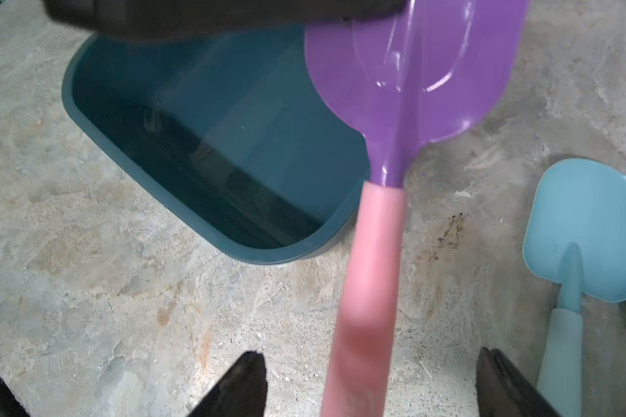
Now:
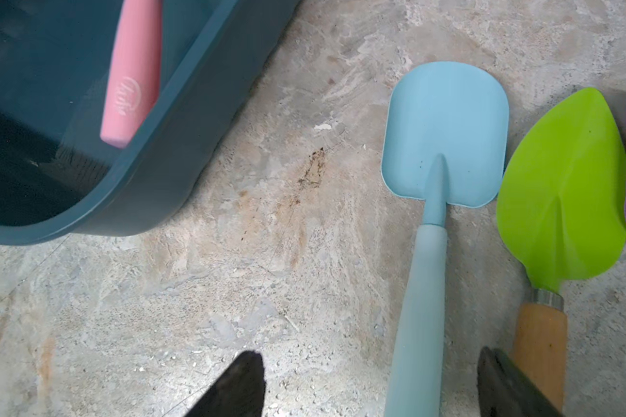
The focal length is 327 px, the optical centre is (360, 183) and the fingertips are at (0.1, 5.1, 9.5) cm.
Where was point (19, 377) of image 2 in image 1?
[181, 360]
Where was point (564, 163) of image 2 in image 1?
out of view
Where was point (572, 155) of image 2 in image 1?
out of view
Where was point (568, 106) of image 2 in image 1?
out of view
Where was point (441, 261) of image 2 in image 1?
[578, 346]
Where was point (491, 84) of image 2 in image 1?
out of view
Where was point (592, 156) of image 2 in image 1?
out of view
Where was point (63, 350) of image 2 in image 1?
[220, 345]
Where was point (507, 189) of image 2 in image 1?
out of view
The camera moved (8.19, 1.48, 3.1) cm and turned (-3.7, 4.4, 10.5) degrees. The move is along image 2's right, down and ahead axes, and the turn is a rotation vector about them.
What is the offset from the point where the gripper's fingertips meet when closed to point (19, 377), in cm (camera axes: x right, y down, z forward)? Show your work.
Same point in image 1: (181, 360)
Lens distortion: small
Corrected for the turn = (181, 360) rotated by (3.7, -4.4, -10.5) degrees = (189, 372)
Shift in x = 189 - 19 = 170 px
Pixels from centre = 189 - 360 = -171 px
Depth = (focal length * move right - pixels from centre * move ahead) / shift = (327 * 8.19 - (-171) * 3.1) / 170 = (2678.13 - (-530.1)) / 170 = 3208.23 / 170 = 18.9 cm
Right of the camera: about -19.8 cm
Down from the camera: about 10.5 cm
From the fingertips = (right, down, depth) - fingertips = (-19.8, 10.5, 18.9) - (0.1, 5.1, 9.5) = (-19.9, 5.4, 9.4) cm
Between the fingers? no
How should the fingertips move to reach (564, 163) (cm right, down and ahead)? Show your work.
Same point in image 1: out of view, so can't triangulate
Depth by eye: about 18.9 cm
Right of the camera = (x - centre x) * depth / focal length = (564 - 360) * 18.9 / 327 = 11.8 cm
Down from the camera = (y - centre y) * depth / focal length = (163 - 183) * 18.9 / 327 = -1.2 cm
From the fingertips = (right, down, depth) - fingertips = (11.8, -1.2, 18.9) - (0.1, 5.1, 9.5) = (11.7, -6.3, 9.4) cm
Between the fingers? no
